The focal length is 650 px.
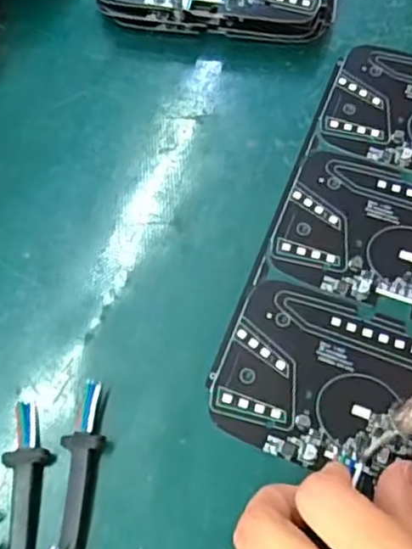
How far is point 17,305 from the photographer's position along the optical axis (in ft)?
1.067

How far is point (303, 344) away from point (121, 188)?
4.98 inches

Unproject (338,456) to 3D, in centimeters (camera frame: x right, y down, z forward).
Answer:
(5.7, 7.7, 28.8)

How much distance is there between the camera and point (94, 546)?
11.16 inches

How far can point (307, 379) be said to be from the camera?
0.301 metres

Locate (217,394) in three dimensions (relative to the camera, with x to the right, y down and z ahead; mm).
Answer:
(5, 53, 302)

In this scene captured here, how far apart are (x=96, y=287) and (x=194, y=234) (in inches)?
2.22

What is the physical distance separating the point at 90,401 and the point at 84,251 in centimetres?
7.8

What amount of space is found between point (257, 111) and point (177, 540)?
0.221 metres

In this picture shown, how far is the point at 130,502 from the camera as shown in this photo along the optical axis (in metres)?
0.288

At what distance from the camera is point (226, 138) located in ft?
1.163

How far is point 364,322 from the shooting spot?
308 mm

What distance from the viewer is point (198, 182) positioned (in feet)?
1.133

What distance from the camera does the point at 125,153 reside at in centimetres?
35.5

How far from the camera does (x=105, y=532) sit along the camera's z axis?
0.285m

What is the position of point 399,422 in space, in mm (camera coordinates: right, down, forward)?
(75, 56, 258)
